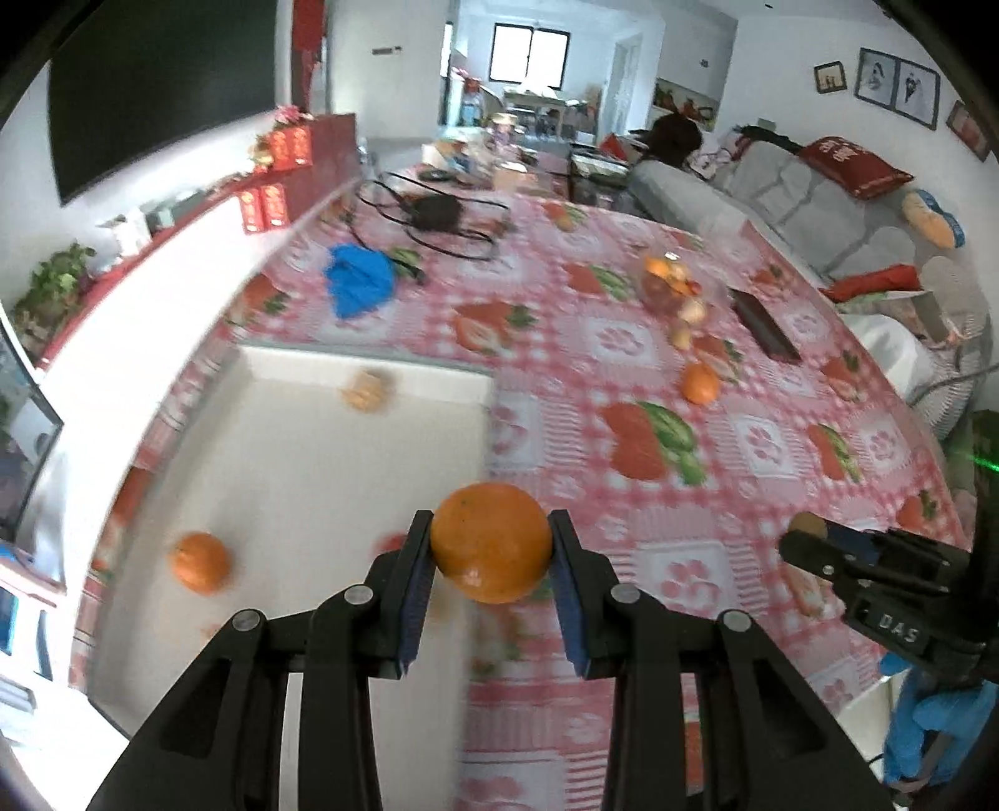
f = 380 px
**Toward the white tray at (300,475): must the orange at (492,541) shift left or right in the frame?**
left

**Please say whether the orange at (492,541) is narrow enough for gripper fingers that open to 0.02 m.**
no

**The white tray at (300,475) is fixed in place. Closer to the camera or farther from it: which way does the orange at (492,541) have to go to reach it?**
farther

